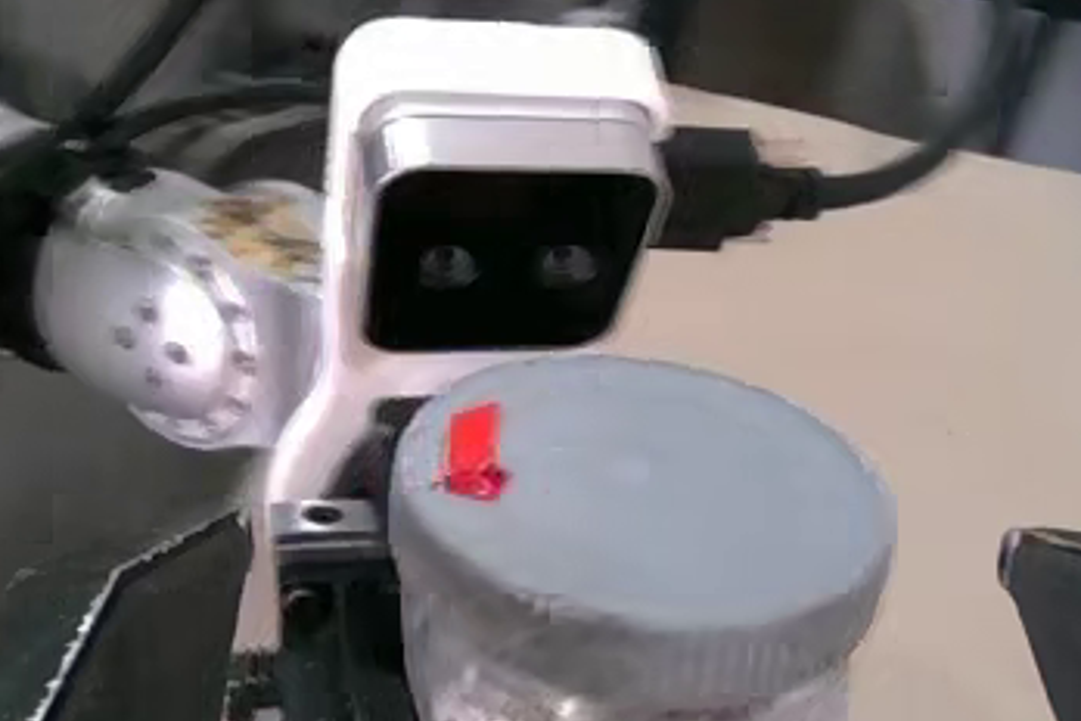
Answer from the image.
- Is the grey lid small enough across to fit a 6.3 centimeters opening? Write 1 for yes and 0 for no.
- 1
- please estimate depth for the grey lid
Answer in centimetres. Use a full sentence.
- The range from the camera to the grey lid is 10.6 centimeters.
